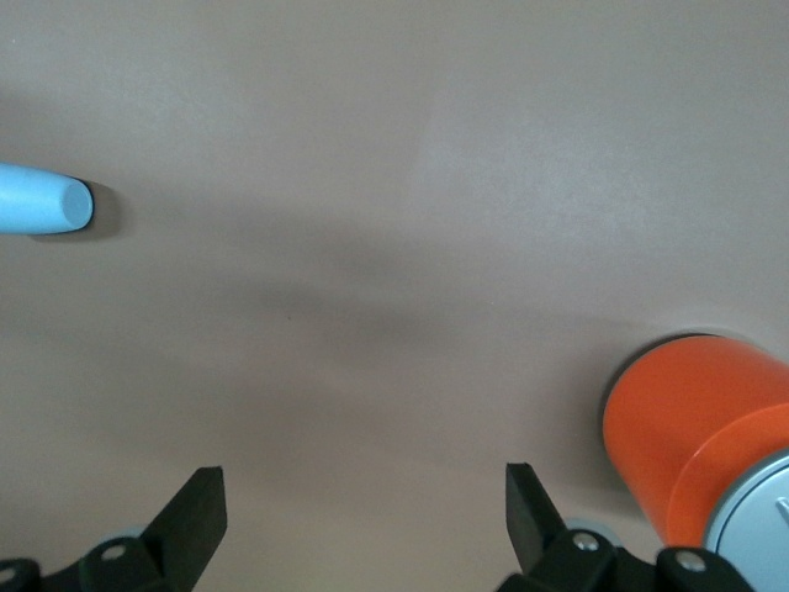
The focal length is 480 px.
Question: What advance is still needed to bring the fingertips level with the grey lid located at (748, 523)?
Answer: around 11.4cm

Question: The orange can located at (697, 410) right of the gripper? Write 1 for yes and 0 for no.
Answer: 1

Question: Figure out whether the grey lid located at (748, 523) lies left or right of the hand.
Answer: right

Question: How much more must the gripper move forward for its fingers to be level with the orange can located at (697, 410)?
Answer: around 18.0cm

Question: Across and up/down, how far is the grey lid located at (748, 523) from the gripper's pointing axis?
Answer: right: 22.8cm and down: 9.3cm

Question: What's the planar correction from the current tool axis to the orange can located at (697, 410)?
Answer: right: 23.4cm and down: 4.5cm

